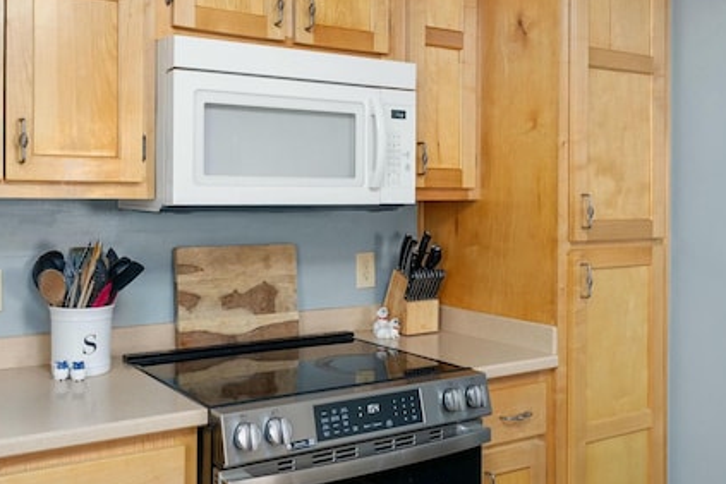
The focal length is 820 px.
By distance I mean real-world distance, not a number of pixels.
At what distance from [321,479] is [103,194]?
83 cm

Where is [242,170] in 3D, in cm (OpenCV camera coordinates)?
(-30, -18, 204)

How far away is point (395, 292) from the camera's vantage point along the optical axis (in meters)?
2.71

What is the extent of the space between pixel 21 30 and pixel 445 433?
1384mm

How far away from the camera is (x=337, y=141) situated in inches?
86.4

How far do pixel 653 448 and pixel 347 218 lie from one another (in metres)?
1.19

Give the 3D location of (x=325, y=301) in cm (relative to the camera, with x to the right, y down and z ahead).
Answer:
(-12, 19, 264)

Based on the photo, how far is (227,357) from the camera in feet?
7.48

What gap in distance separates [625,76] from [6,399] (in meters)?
1.94

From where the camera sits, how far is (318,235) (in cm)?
262

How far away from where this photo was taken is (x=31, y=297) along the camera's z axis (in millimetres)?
2087

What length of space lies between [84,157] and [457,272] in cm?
132

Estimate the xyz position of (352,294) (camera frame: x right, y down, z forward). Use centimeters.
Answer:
(-4, 17, 271)

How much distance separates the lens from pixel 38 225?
2097 millimetres

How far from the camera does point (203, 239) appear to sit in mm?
2371

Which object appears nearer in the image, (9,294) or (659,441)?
(9,294)

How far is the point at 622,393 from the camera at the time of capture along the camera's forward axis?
8.43 ft

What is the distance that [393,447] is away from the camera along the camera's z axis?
1.96m

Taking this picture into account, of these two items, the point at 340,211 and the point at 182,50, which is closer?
the point at 182,50

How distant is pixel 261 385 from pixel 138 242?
590mm

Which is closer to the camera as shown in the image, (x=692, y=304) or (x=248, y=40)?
(x=248, y=40)
